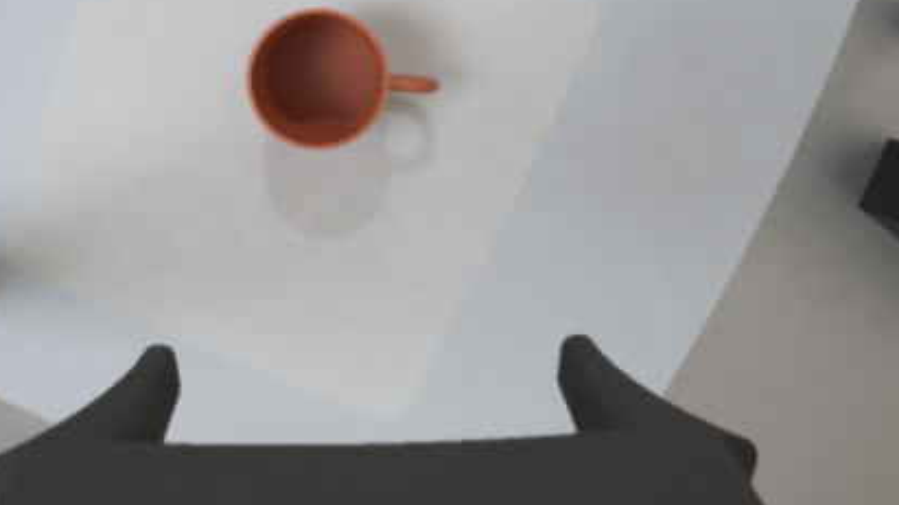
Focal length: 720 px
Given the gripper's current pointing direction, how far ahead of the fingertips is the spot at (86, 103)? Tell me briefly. 14.8 in more.
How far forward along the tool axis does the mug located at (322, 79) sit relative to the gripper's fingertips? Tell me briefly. 15.0 in more.
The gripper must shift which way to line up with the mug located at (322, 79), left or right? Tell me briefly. The mug located at (322, 79)? left.
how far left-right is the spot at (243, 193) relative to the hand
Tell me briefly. From here, 3.5 in left.
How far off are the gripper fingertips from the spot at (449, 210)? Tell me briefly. approx 15.5 in
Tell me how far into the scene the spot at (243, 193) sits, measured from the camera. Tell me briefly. 21.0 in.
